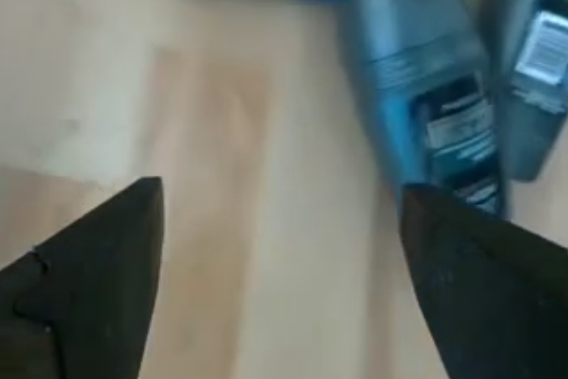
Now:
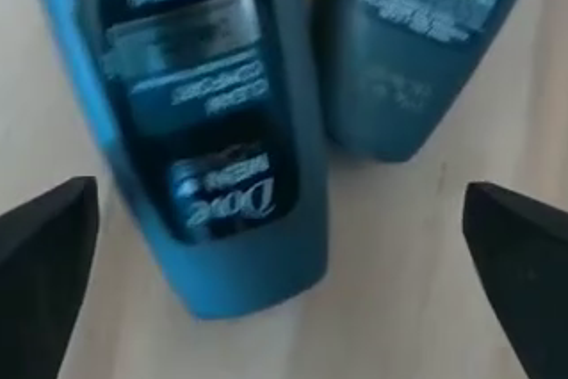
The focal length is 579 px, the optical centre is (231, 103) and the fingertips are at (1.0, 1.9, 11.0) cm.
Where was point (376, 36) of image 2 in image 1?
[523, 113]
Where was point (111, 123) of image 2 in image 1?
[421, 173]
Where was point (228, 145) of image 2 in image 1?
[478, 179]
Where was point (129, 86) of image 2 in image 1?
[434, 153]
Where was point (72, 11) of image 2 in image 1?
[406, 117]
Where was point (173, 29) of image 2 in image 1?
[458, 122]
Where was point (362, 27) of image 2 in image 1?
[516, 109]
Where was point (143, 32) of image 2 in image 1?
[444, 125]
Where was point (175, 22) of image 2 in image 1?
[459, 119]
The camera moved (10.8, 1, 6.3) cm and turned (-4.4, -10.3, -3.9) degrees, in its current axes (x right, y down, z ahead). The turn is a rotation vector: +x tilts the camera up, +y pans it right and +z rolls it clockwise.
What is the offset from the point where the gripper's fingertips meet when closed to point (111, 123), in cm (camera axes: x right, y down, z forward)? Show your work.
Same point in image 1: (421, 173)
Lens distortion: small
Without the rotation = (421, 173) rotated by (4.4, 10.3, 3.9) degrees = (539, 149)
Parallax in x = 539 − 111 = 428 px
Pixels from centre = 539 − 231 = 308 px
Depth = (focal length × move right − pixels from centre × move ahead) / parallax = (579 × 10.8 − 308 × 6.3) / 428 = (6253.2 − 1940.4) / 428 = 4312.8 / 428 = 10.1 cm
Right of the camera = (x − centre x) × depth / focal length = (111 − 231) × 10.1 / 579 = -2.1 cm
Down from the camera = (y − centre y) × depth / focal length = (123 − 103) × 10.1 / 579 = 0.3 cm
Offset = (right, down, depth) − fingertips = (-2.1, 0.3, 10.1) − (1.0, 1.9, 11.0) = (-3.1, -1.6, -0.9) cm
Between the fingers? maybe
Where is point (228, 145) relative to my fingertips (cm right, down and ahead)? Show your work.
Same point in image 1: (478, 179)
Lens distortion: small
Without the rotation = (478, 179) rotated by (4.4, 10.3, 3.9) degrees = (605, 161)
Parallax in x = 605 − 228 = 377 px
Pixels from centre = 605 − 231 = 374 px
Depth = (focal length × move right − pixels from centre × move ahead) / parallax = (579 × 10.8 − 374 × 6.3) / 377 = (6253.2 − 2356.2) / 377 = 3897 / 377 = 10.3 cm
Right of the camera = (x − centre x) × depth / focal length = (228 − 231) × 10.3 / 579 = -0.1 cm
Down from the camera = (y − centre y) × depth / focal length = (145 − 103) × 10.3 / 579 = 0.7 cm
Offset = (right, down, depth) − fingertips = (-0.1, 0.7, 10.3) − (1.0, 1.9, 11.0) = (-1.1, -1.2, -0.7) cm
Between the fingers? maybe
